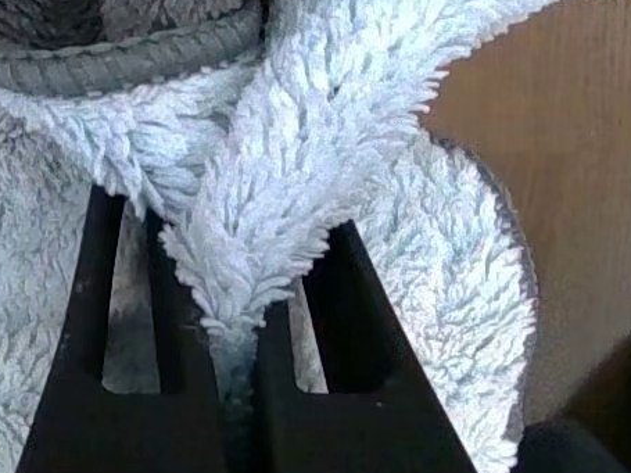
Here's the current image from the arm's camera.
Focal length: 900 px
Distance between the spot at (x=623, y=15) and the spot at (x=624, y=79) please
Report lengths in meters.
0.04
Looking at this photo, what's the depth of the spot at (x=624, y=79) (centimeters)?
52
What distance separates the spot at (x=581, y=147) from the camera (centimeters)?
53
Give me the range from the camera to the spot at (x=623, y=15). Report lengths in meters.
0.50
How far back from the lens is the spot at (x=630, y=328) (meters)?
0.60
